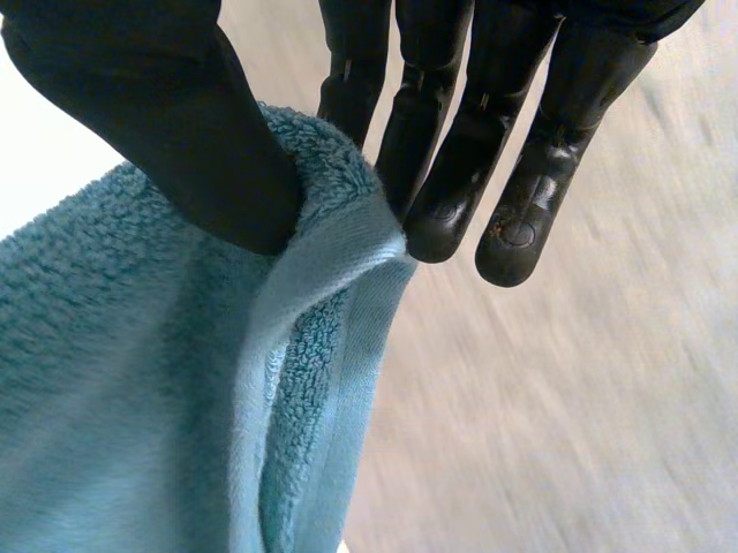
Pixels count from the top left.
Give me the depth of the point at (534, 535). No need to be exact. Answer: Roughly 0.53 m.
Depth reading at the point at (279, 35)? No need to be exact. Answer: Roughly 0.54 m.
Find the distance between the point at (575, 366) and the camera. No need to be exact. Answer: Roughly 0.52 m.
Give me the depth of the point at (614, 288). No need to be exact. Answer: Roughly 0.51 m.
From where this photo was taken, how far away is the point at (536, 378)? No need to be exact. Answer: Roughly 0.52 m.
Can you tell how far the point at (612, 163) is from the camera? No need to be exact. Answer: Roughly 0.50 m.
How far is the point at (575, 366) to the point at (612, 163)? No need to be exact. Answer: Roughly 0.23 m.
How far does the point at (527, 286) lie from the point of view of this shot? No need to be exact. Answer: Roughly 0.52 m.
